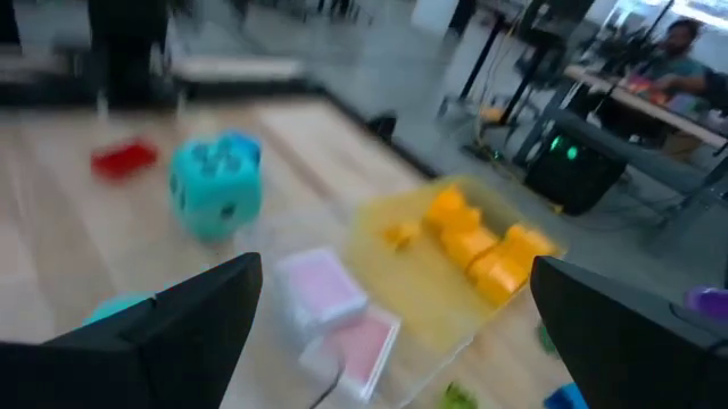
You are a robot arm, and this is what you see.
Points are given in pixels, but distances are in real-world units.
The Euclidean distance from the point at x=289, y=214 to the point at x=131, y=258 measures 0.6 feet.
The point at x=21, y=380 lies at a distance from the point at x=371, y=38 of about 18.0 feet.
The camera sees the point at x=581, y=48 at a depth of 10.7 feet.
